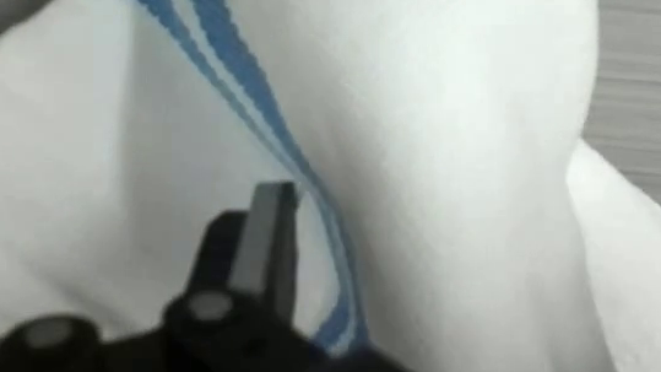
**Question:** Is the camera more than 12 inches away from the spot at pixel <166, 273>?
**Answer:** No

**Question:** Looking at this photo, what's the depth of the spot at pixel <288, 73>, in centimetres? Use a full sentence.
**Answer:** The range from the camera to the spot at pixel <288, 73> is 15.9 centimetres.

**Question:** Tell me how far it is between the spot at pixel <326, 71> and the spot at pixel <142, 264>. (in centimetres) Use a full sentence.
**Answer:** The spot at pixel <142, 264> lies at a distance from the spot at pixel <326, 71> of about 6.2 centimetres.

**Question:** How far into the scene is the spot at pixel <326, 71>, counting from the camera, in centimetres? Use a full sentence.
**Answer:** Seen from the camera, the spot at pixel <326, 71> lies at a depth of 15.3 centimetres.

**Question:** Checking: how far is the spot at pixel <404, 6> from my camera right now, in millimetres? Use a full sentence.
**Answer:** The spot at pixel <404, 6> sits 150 millimetres from the camera.

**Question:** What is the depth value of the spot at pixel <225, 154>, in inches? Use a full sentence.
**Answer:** The distance from the camera to the spot at pixel <225, 154> is 7.0 inches.

